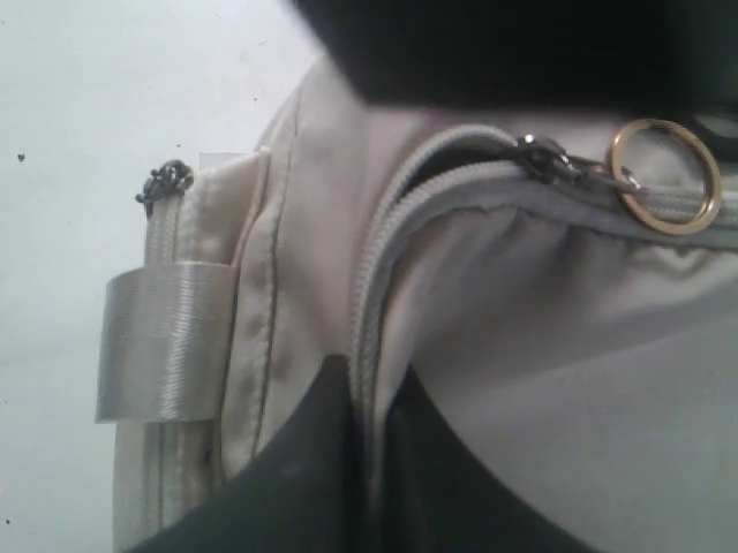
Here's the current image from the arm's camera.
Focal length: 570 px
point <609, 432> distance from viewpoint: 18.0 centimetres
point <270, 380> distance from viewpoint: 13.1 centimetres
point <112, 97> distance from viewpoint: 33.9 centimetres
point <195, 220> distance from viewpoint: 13.8 centimetres
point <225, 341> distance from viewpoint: 13.7 centimetres
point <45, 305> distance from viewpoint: 29.6 centimetres
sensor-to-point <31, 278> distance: 30.1 centimetres
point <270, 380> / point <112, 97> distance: 27.4 centimetres
